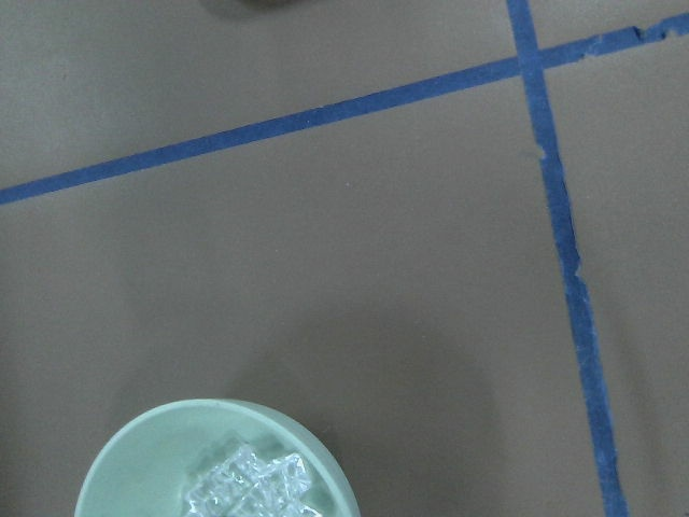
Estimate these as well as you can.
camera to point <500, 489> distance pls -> about 23.4 centimetres
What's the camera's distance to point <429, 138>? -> about 25.1 centimetres
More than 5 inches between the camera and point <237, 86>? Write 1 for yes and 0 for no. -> 1
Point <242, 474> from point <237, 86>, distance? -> about 20.7 centimetres
